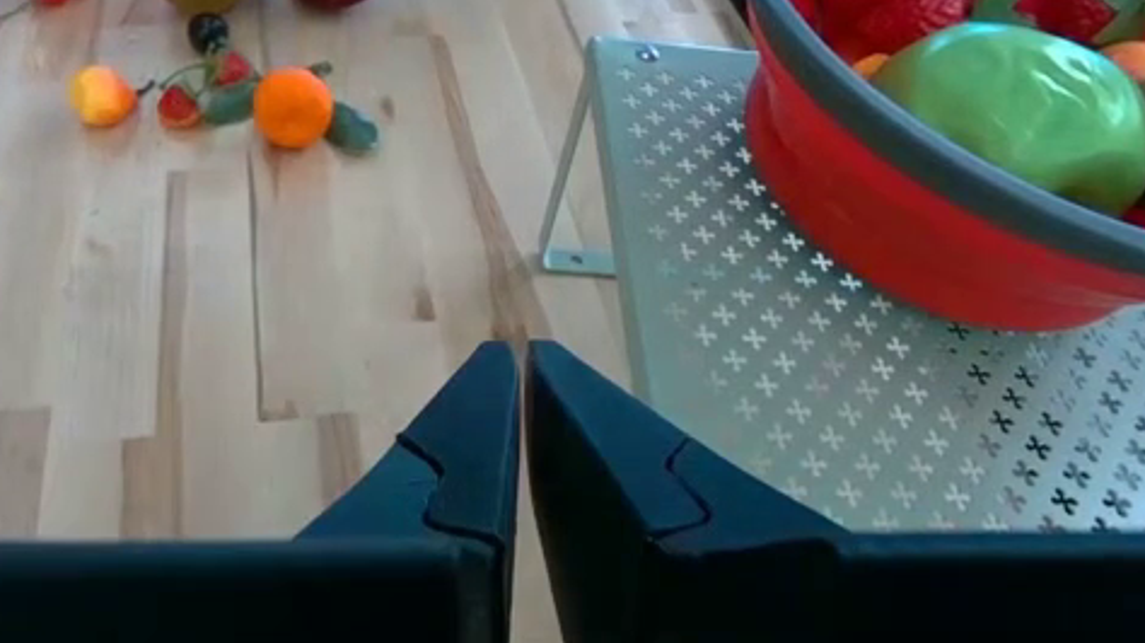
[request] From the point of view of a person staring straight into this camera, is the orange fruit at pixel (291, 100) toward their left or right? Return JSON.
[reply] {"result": "right"}
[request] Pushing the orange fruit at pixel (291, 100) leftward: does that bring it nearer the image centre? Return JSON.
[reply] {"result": "no"}
